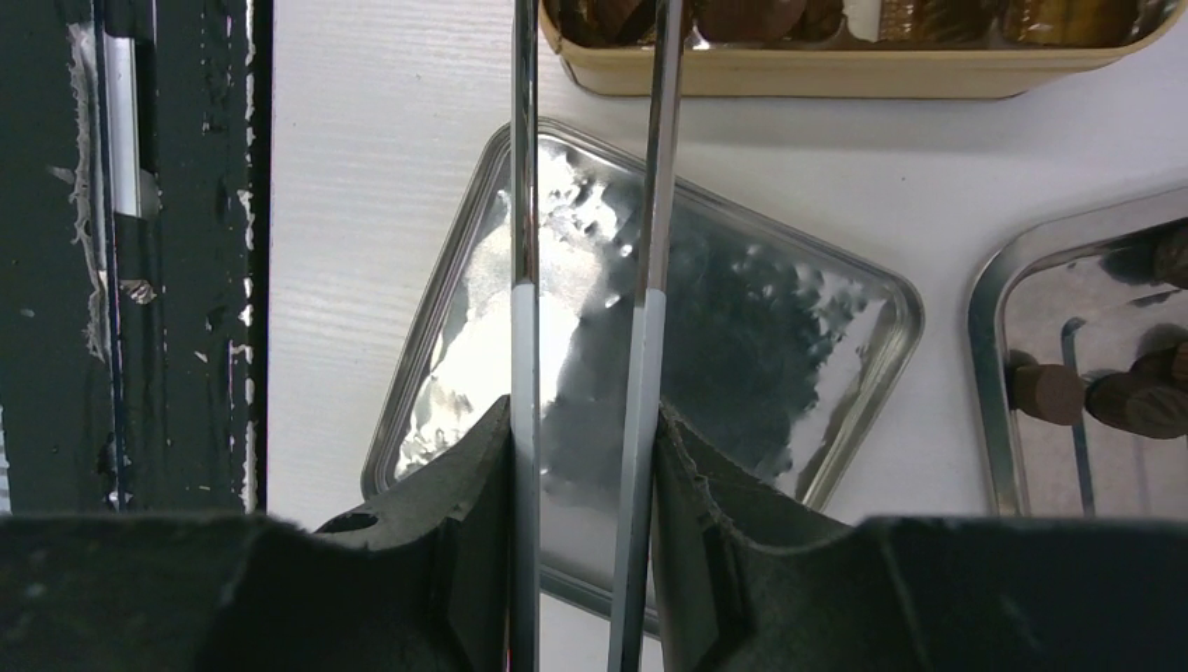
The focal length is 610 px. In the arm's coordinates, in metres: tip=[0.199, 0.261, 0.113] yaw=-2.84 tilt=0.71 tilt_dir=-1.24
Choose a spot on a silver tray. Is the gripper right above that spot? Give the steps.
Silver tray: pixel (1071, 307)
Where the gripper would land: (593, 334)
Error right in the image ≈ 0.193 m
Error up in the image ≈ 0.013 m
Image right, in the arm's axes = (cos(yaw), sin(yaw)) = (cos(-2.84), sin(-2.84)) = (-0.955, -0.297)
Image up, in the arm's axes = (-sin(yaw), cos(yaw)) = (0.297, -0.955)
Move = error right * image right + error up * image up = 0.193 * (-0.955, -0.297) + 0.013 * (0.297, -0.955) = (-0.180, -0.070) m
New position = tip + move = (0.199, 0.261) + (-0.180, -0.070) = (0.019, 0.191) m
Distance to move = sqrt((-0.180)^2 + (-0.070)^2) = 0.193 m
Lined up (within 0.02 m)? 0.193 >= 0.02, so no
